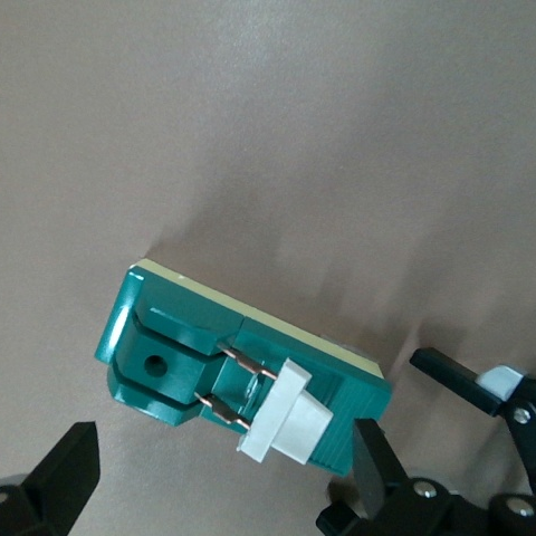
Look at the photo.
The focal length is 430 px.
What lateral and vertical jog brings the TCP onto the line toward the white lever at x=286, y=420? Use a full sentence.

The alignment correction needed for the white lever at x=286, y=420 in the gripper's own frame is 0.9 inches to the right and 0.2 inches up.

how far away is the white lever at x=286, y=420 from the camera in this shot
Use a full sentence.

From the viewpoint of this photo, the white lever at x=286, y=420 is 6.2 inches away.

